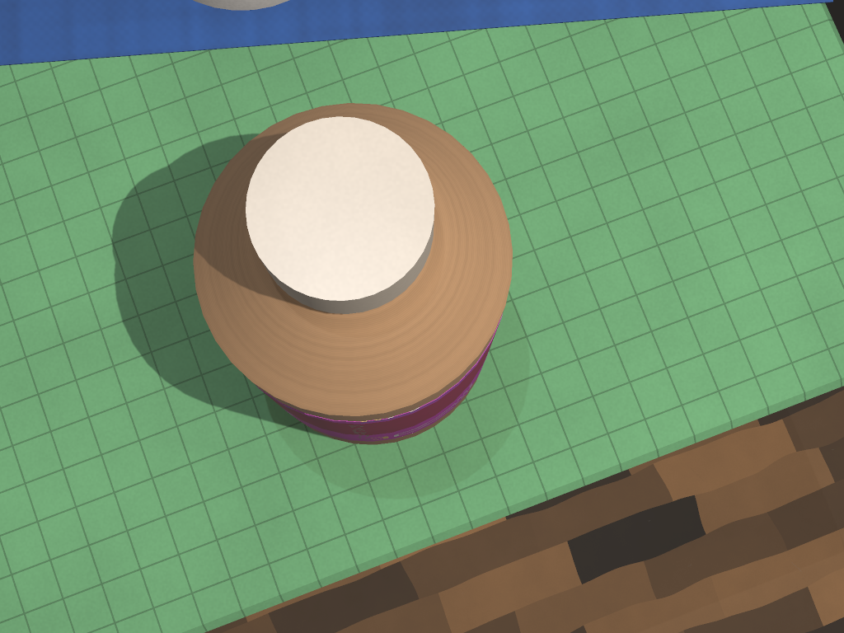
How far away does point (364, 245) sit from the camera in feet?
0.68

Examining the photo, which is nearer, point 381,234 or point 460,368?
point 381,234

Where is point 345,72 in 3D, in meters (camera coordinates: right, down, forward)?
(-0.020, -0.064, 0.343)

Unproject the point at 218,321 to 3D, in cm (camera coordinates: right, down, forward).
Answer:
(-3.7, 0.1, 24.0)

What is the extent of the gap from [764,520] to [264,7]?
0.76 m

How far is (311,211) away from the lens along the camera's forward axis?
208mm

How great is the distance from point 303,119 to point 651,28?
13.5cm

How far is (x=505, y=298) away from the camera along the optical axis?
24.4cm

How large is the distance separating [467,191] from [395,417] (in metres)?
0.05

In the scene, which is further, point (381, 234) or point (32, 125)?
point (32, 125)

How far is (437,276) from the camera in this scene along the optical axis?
226 mm

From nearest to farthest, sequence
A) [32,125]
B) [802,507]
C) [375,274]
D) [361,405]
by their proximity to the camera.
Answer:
[375,274] → [361,405] → [32,125] → [802,507]

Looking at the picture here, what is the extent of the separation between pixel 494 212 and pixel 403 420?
51 mm

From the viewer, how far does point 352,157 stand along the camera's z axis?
20.9 cm

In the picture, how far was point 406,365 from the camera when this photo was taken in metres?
0.23

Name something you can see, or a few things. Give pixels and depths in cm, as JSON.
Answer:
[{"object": "bottle", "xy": [355, 269], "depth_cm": 20.6}]

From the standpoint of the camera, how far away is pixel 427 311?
0.23 m

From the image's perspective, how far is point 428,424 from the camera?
0.31m
